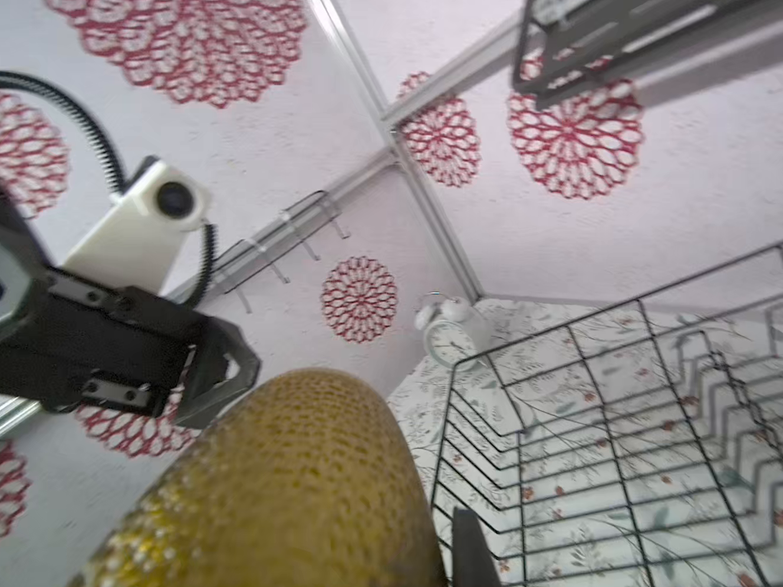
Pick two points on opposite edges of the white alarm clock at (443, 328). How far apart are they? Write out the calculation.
Real size ≈ 10.9 cm
Endpoints: (423, 339), (477, 310)
Apparent size = √((477 − 423)² + (339 − 310)²) = 61 px
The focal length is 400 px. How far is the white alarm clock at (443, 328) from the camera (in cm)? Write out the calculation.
Depth = focal length × real size / apparent size = 400 × 10.9 / 61 = 71.5 cm
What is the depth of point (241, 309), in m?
0.71
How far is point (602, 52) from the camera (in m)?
0.38
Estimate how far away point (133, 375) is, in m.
0.23
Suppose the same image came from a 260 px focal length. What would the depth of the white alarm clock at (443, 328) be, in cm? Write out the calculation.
Depth = focal length × real size / apparent size = 260 × 10.9 / 61 = 46.5 cm
